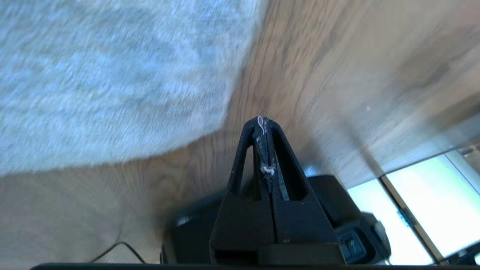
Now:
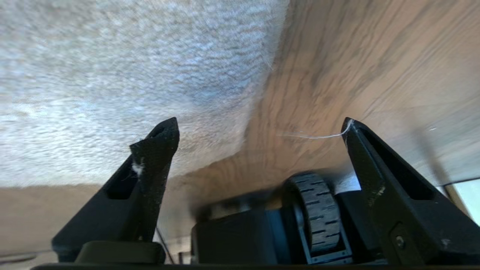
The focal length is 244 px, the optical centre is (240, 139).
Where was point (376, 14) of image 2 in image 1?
out of view
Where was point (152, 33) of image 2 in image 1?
out of view
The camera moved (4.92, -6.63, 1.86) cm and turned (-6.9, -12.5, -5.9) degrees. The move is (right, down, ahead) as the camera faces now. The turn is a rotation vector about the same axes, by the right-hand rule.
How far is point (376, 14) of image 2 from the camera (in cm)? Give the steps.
Match in image 1: out of view, so can't triangulate
Depth by eye ≈ 16.2 cm
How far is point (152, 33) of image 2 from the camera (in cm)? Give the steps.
Match in image 1: out of view, so can't triangulate
Depth by eye ≈ 13.6 cm
